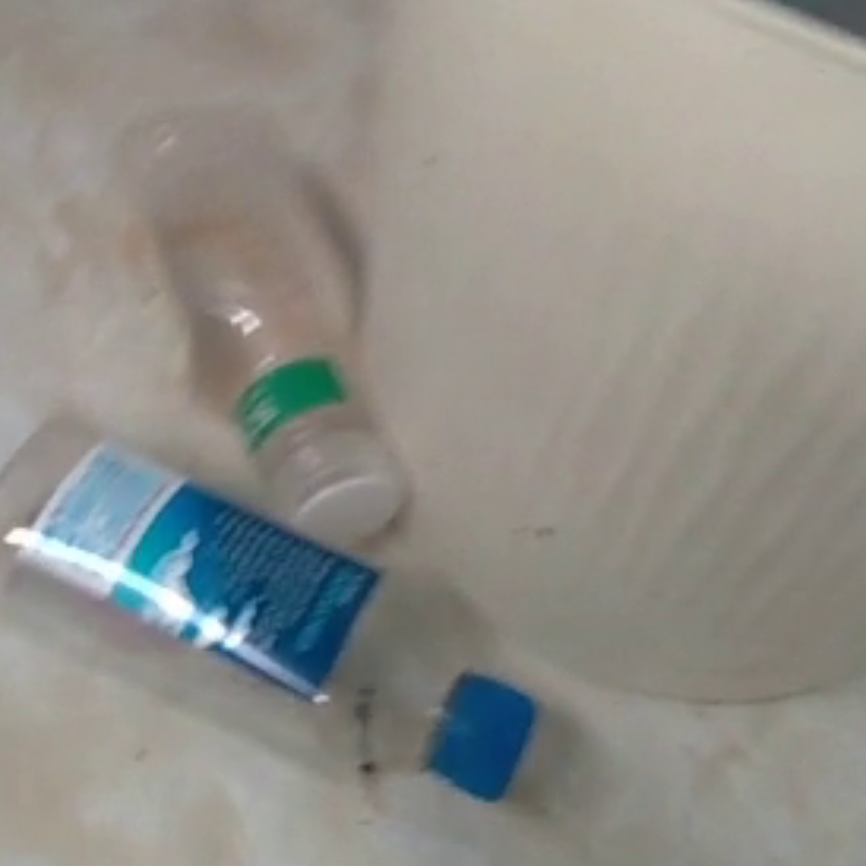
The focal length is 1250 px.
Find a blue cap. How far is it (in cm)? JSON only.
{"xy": [488, 715], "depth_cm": 32.9}
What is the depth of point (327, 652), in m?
0.320
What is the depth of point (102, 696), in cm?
35.8
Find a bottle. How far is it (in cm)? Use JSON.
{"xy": [327, 655], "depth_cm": 31.9}
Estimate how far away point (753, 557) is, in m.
0.313
